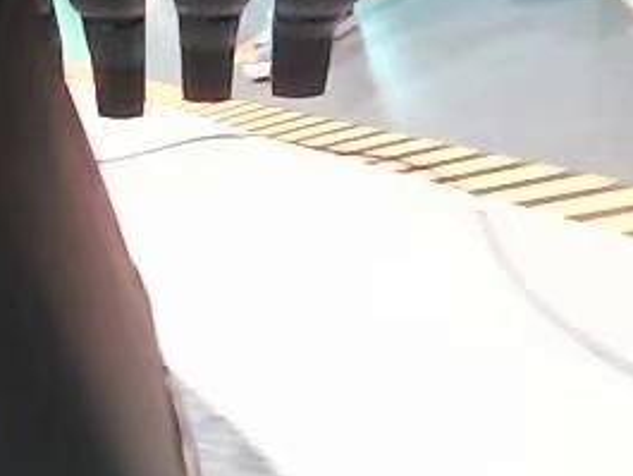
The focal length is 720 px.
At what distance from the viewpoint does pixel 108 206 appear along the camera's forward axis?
0.071m

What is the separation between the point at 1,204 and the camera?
0.052 metres

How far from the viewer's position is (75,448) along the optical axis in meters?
0.068

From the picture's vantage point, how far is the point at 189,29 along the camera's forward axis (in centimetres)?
14.5

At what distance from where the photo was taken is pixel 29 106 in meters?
0.054

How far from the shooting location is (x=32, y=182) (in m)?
0.055
